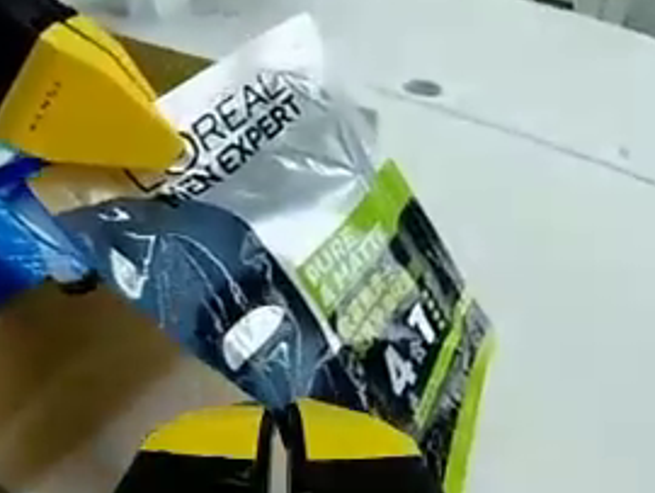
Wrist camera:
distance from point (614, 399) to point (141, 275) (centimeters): 23.5
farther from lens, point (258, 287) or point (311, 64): point (311, 64)
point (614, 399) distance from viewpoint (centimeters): 22.8
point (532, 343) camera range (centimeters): 25.7
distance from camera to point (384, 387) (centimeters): 14.1
